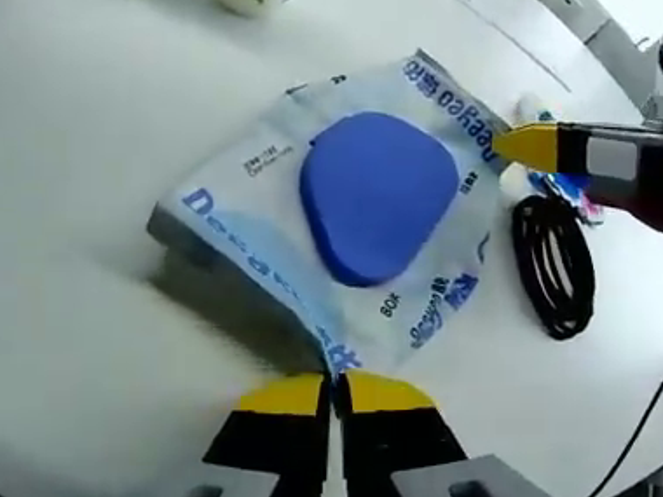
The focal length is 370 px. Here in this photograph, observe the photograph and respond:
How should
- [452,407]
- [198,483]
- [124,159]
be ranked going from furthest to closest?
[452,407] > [124,159] > [198,483]

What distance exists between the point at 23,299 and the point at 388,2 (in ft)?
1.162

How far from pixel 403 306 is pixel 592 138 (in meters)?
0.136

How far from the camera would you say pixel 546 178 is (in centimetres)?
27.4

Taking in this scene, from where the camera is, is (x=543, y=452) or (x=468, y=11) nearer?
(x=543, y=452)

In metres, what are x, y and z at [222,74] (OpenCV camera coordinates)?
(-0.058, -0.090, 0.171)

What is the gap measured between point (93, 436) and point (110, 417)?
0.035 feet

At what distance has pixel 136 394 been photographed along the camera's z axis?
4.26 inches

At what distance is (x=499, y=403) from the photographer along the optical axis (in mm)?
174

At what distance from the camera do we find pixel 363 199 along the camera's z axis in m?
0.163

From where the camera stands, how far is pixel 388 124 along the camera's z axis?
189 millimetres

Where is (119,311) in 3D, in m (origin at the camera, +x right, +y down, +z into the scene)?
(-0.075, 0.024, 0.115)

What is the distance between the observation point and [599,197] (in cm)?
17.7

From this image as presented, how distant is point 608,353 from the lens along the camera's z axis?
244 mm

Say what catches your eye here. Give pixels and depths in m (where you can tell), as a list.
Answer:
- pack [369,215]: 0.162 m
- coiled cable [555,264]

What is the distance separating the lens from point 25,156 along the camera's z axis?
0.112 meters

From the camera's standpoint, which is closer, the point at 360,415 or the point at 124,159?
the point at 360,415

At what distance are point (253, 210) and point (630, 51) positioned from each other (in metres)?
1.831
